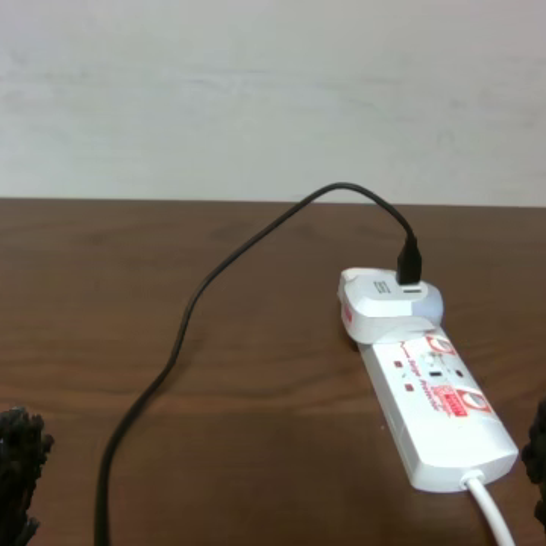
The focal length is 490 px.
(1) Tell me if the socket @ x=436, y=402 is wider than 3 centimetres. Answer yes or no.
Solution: Yes.
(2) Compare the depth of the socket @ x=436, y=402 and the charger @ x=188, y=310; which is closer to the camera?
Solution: The socket.
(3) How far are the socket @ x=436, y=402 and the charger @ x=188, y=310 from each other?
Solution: 19.9 centimetres.
